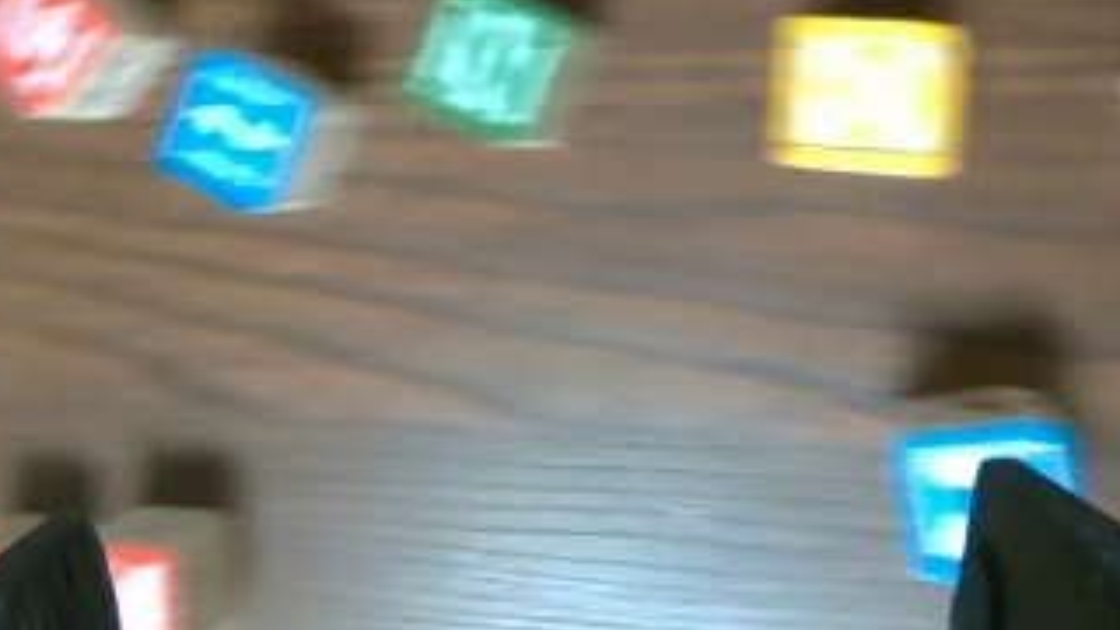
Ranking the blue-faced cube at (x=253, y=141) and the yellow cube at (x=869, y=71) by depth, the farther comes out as the blue-faced cube.
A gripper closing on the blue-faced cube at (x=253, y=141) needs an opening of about 43 mm.
